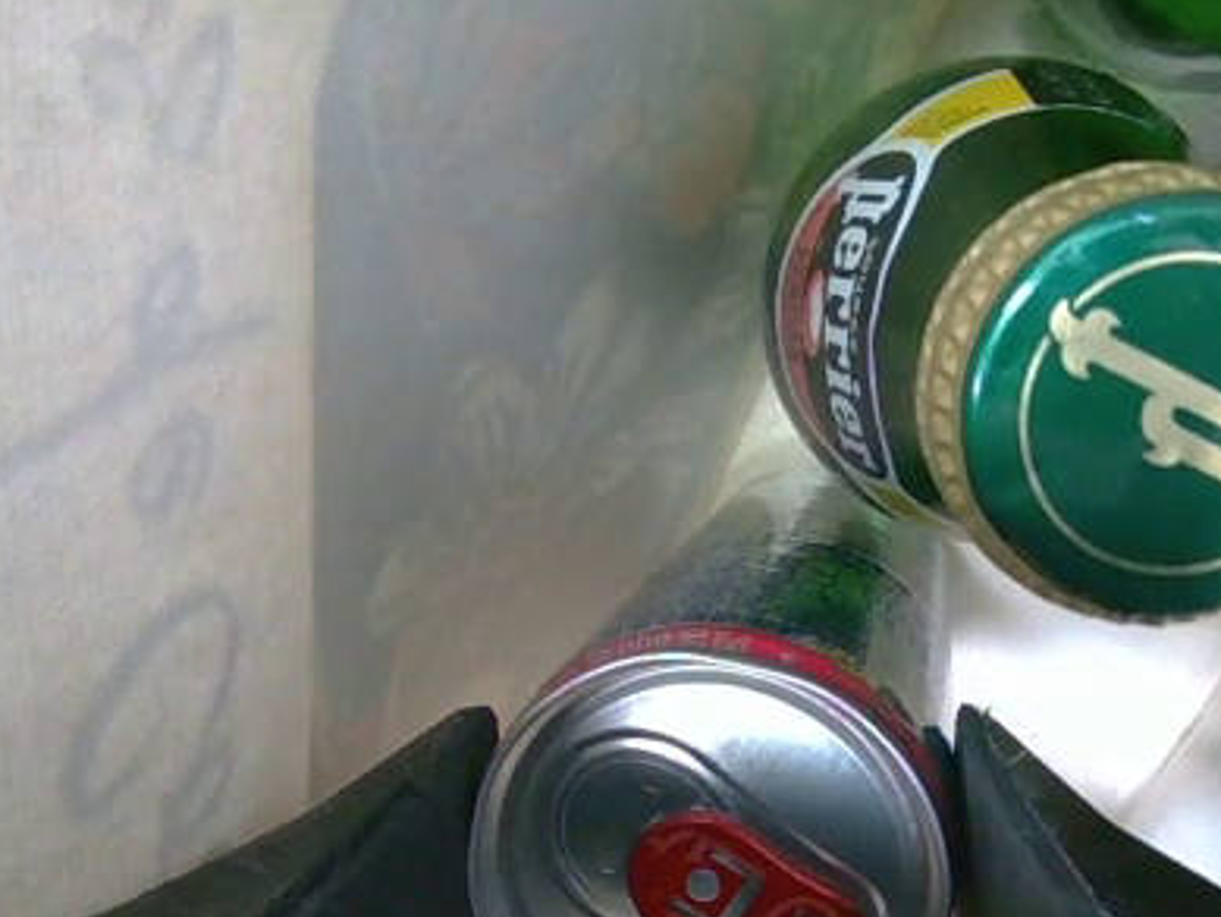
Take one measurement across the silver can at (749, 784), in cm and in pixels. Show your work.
Physical span ≈ 4.8 cm
Opposite edges: (485, 791), (940, 779)
Span in the image = √((940 − 485)² + (791 − 779)²) = 455 px
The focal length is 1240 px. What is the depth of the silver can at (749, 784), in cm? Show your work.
Distance from the camera = focal length × physical span ÷ span in the image = 1240 × 4.8 ÷ 455 = 13.1 cm
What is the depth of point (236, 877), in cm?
9.3
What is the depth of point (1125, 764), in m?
0.270
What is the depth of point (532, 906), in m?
0.131
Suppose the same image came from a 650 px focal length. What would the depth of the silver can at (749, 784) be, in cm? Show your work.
Distance from the camera = focal length × physical span ÷ span in the image = 650 × 4.8 ÷ 455 = 6.9 cm
